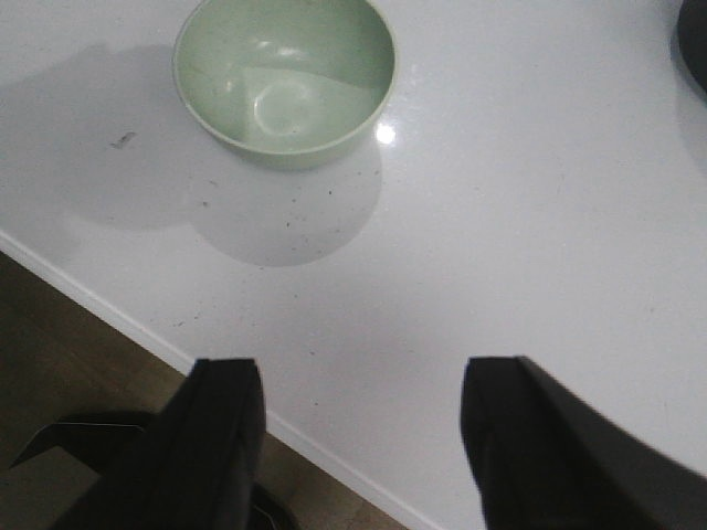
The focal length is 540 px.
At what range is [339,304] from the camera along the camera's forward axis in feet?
1.094

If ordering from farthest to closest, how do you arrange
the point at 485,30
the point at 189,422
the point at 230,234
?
the point at 485,30, the point at 230,234, the point at 189,422

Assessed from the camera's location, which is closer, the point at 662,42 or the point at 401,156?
the point at 401,156

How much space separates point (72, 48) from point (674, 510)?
1.459 ft

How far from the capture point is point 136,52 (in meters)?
0.396

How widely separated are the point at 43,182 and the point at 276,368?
0.645 ft

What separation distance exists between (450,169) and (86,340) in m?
0.944

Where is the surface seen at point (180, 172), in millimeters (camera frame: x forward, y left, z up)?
(362, 112, 53)

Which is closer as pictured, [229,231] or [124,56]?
[229,231]

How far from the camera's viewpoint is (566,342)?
32.9 centimetres

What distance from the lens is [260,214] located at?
353mm

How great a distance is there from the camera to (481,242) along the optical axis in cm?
35.1

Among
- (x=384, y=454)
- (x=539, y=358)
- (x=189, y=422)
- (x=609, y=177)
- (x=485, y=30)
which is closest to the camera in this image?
(x=189, y=422)

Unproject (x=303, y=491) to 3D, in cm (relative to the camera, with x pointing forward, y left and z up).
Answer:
(99.3, 8.5, -43.5)

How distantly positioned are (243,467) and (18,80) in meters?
0.393

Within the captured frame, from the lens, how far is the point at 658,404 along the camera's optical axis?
0.318m

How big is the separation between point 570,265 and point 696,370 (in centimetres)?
9.3

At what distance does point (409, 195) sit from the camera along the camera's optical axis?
36.1 centimetres

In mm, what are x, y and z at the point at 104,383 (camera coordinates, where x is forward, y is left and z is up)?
(1047, 469, -251)

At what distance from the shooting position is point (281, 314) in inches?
13.00

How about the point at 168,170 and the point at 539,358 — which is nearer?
the point at 539,358

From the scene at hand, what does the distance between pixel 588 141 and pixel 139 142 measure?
307mm

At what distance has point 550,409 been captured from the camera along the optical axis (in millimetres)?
88
